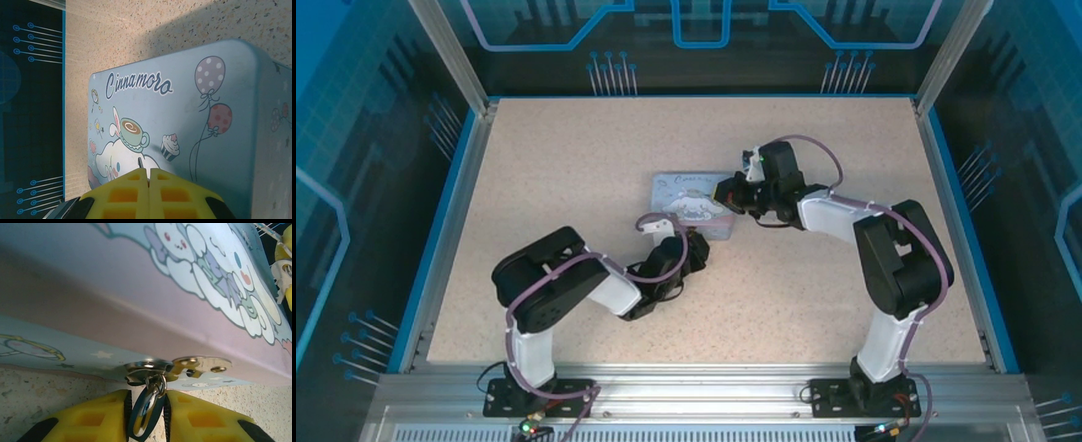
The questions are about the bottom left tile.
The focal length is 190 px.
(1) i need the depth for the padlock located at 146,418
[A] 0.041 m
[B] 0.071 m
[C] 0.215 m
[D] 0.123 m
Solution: B
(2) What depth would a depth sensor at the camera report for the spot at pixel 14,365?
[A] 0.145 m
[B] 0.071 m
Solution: B
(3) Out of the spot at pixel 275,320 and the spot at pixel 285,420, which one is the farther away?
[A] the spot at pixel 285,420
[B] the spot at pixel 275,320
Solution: A
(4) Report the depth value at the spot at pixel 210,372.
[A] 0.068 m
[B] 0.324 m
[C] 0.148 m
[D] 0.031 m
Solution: A
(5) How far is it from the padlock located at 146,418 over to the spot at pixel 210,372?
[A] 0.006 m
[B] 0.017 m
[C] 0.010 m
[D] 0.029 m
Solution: D
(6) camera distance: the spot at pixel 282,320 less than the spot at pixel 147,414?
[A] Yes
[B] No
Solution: B
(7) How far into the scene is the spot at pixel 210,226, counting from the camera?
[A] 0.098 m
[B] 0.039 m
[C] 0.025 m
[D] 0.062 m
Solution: D
